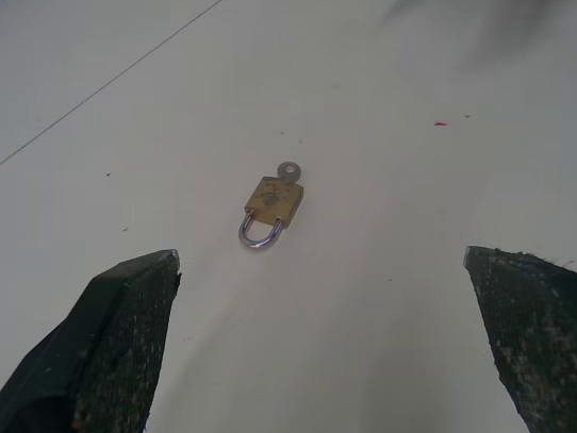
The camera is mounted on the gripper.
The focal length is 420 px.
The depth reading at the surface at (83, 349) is 6.1 centimeters.
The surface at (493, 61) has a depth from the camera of 26.6 centimeters.
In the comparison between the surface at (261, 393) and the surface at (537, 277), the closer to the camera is the surface at (537, 277).
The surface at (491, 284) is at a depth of 9.2 centimeters.
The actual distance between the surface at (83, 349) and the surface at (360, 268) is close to 14.2 centimeters.
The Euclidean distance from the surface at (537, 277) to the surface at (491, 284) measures 1.6 centimeters.
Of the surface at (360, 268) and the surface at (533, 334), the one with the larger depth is the surface at (360, 268).
